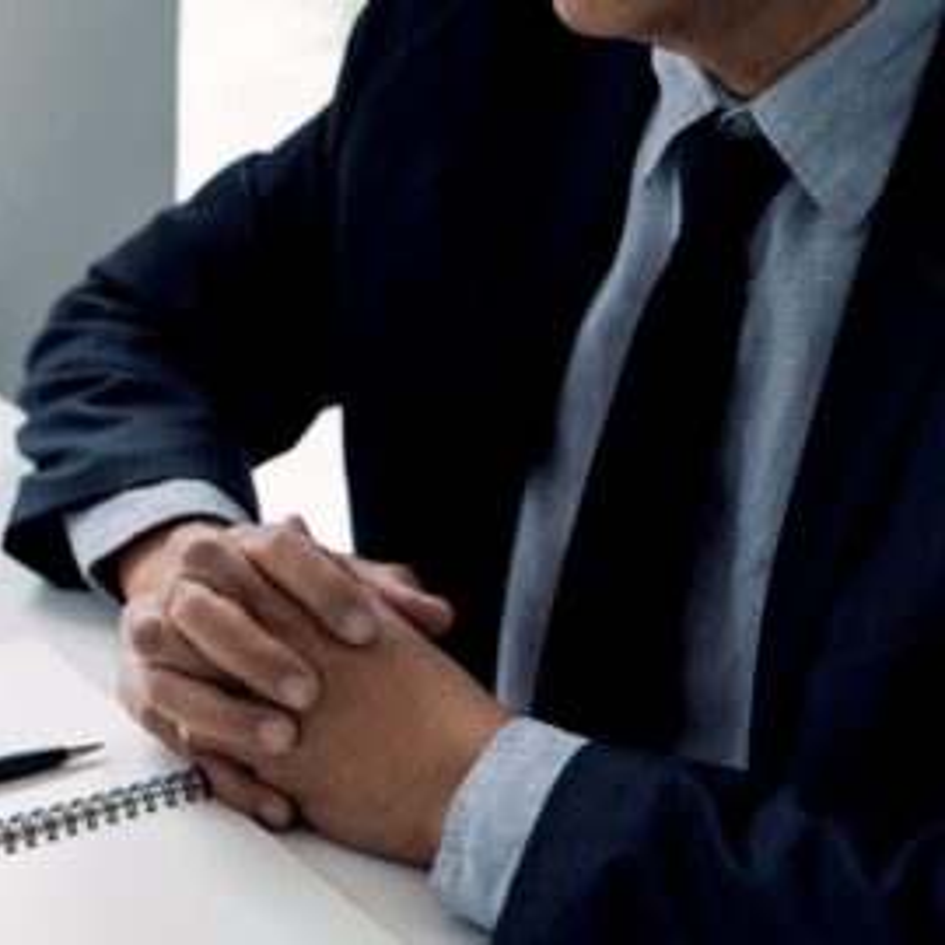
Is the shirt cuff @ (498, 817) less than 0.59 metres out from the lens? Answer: no
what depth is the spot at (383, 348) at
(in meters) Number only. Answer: 1.7
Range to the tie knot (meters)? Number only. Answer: 1.5
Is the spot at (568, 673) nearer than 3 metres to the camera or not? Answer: yes
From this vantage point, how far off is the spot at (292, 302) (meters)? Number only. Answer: 1.8
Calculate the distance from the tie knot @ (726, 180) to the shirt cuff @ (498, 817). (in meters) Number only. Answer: 0.3
